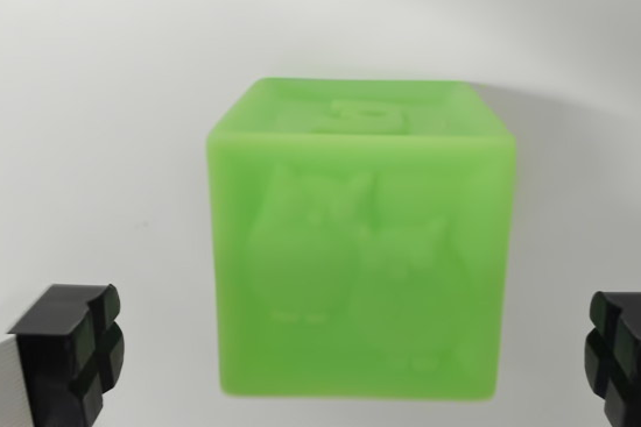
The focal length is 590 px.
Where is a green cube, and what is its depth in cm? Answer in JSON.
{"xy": [361, 194], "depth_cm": 10.9}
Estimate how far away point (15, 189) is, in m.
0.16
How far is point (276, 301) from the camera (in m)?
0.12
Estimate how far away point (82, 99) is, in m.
0.16
